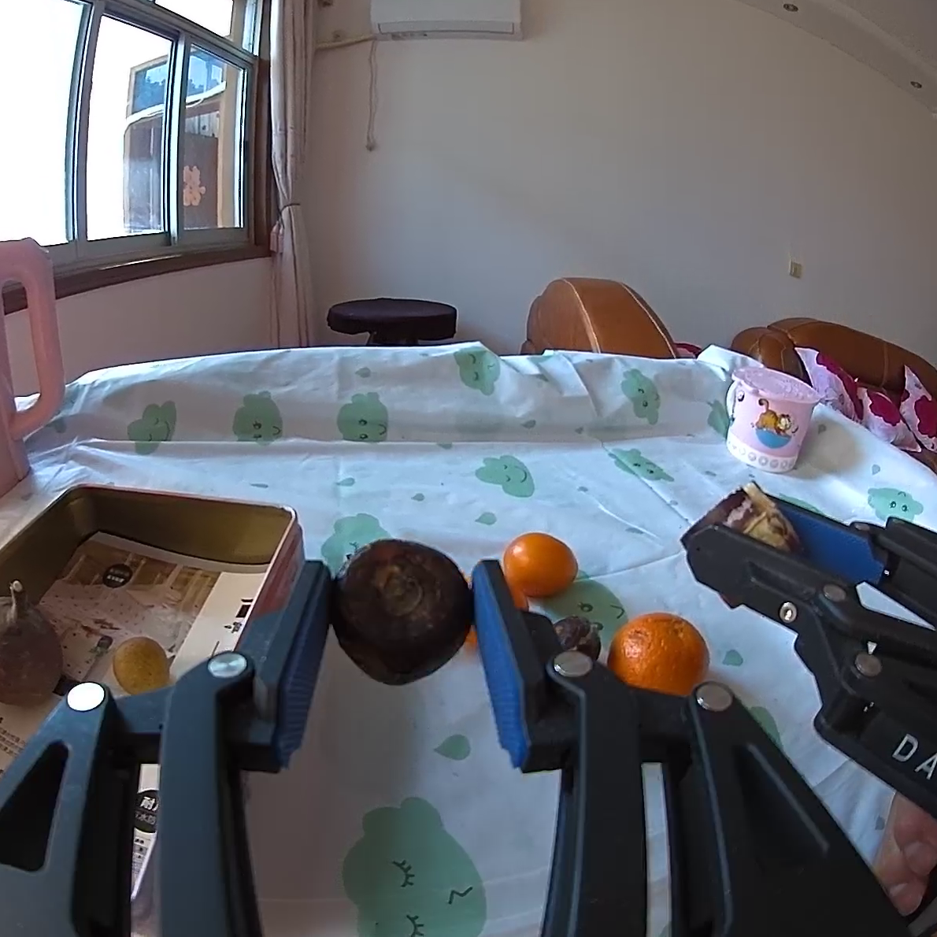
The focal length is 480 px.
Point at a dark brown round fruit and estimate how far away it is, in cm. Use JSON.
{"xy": [401, 611], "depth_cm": 11.0}
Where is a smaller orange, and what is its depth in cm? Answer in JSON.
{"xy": [538, 564], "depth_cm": 23.3}
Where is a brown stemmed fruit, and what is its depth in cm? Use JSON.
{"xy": [13, 650], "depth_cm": 13.4}
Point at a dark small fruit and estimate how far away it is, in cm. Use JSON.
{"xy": [576, 635], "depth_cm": 17.7}
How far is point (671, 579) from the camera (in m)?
0.244
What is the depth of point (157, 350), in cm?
150.8
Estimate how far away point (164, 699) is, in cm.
7.0
